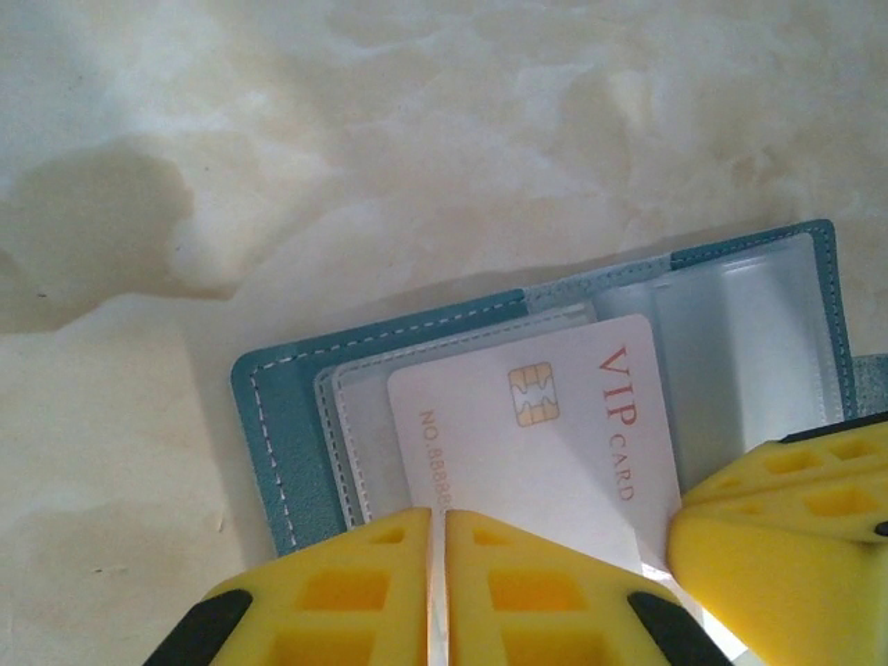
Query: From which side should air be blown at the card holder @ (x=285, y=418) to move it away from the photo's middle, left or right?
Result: right
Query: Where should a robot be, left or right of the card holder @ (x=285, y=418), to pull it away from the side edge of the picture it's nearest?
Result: right
